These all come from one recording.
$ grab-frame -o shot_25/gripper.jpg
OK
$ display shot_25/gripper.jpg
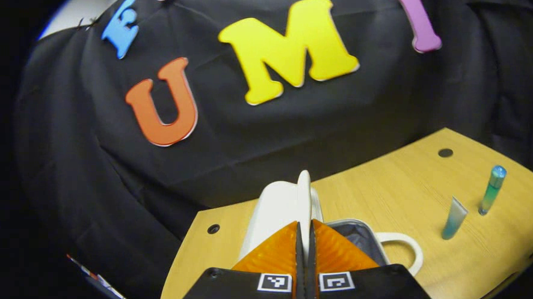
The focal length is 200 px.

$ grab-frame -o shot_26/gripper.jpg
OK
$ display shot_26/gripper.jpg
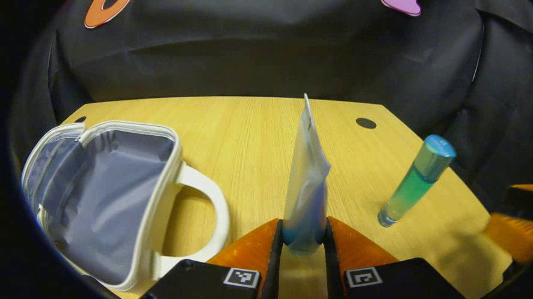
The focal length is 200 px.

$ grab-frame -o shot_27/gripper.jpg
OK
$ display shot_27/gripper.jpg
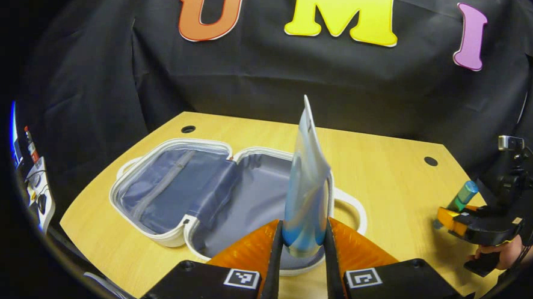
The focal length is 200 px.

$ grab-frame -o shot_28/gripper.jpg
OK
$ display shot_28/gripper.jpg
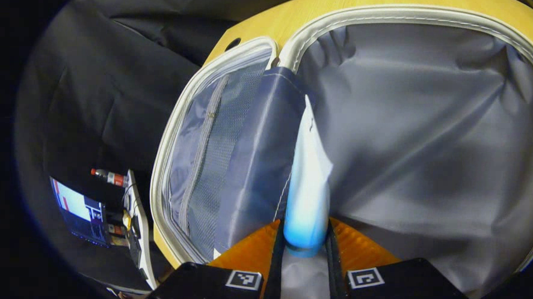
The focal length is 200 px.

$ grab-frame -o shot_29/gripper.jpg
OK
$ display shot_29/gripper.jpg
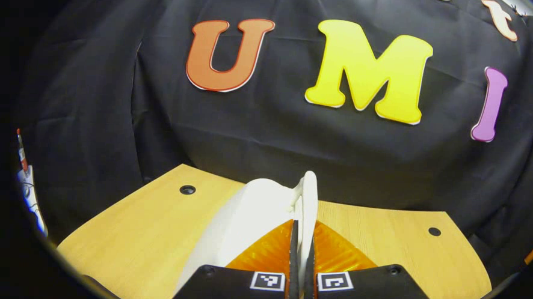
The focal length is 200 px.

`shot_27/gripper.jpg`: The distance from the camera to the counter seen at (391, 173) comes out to 41.5 cm.
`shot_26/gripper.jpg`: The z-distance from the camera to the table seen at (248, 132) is 36.3 cm.
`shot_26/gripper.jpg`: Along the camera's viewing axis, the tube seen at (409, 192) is 13.7 cm out.
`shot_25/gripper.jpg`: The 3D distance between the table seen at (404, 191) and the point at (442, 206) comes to 12.1 cm.
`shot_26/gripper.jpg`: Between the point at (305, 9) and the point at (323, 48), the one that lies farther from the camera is the point at (323, 48).
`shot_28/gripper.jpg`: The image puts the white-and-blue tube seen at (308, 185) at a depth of 10.4 cm.
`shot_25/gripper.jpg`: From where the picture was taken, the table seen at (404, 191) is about 38.9 cm away.
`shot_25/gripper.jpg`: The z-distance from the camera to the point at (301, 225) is 12.4 cm.
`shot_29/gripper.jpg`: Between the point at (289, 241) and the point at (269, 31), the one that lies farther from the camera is the point at (269, 31).
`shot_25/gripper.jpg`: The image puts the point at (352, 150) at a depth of 55.8 cm.
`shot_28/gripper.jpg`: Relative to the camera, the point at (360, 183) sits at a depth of 13.0 cm.
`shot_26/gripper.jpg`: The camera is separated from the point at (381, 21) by 31.6 cm.
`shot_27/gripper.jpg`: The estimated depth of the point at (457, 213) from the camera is 18.1 cm.
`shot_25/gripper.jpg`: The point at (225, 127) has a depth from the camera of 57.2 cm.
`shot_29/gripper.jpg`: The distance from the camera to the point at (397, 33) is 33.3 cm.
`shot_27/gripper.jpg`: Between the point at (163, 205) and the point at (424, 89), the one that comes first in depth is the point at (163, 205).
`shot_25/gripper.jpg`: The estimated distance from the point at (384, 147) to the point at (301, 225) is 55.9 cm.
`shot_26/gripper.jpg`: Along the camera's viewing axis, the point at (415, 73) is 41.2 cm out.
